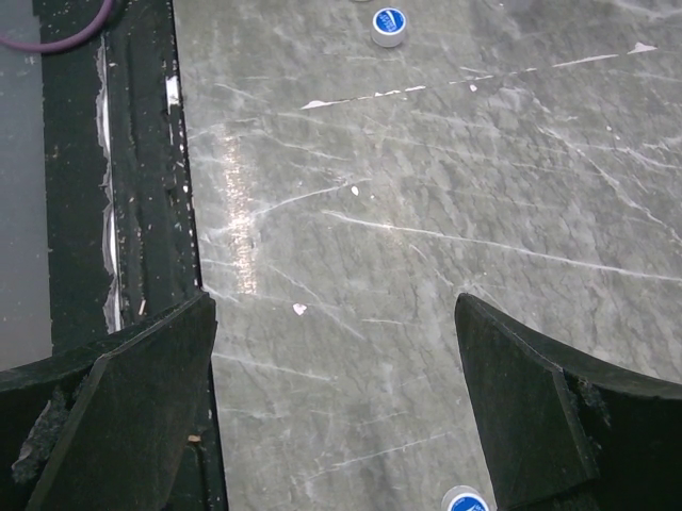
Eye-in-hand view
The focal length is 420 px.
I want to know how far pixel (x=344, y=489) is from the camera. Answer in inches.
11.7 in.
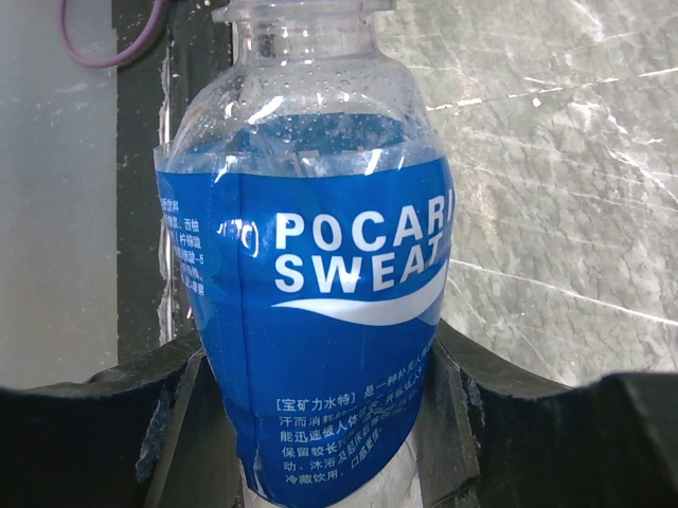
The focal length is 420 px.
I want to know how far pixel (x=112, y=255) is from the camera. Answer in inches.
14.9 in.
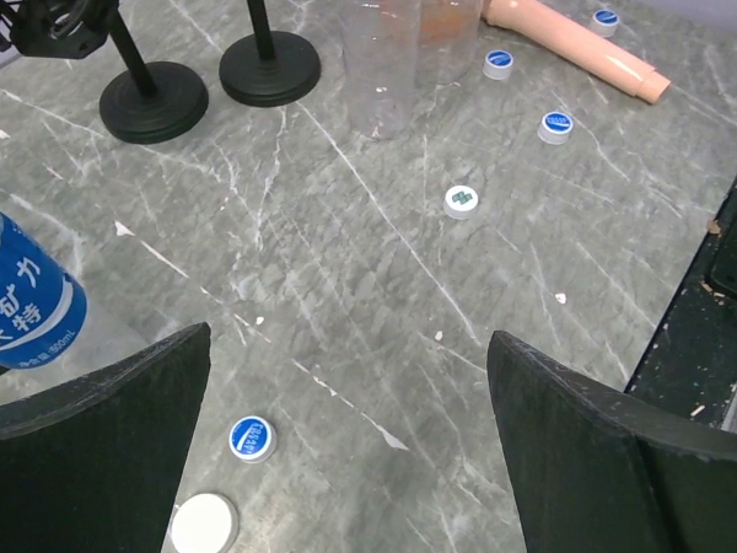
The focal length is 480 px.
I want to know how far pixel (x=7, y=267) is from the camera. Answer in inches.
9.0 in.
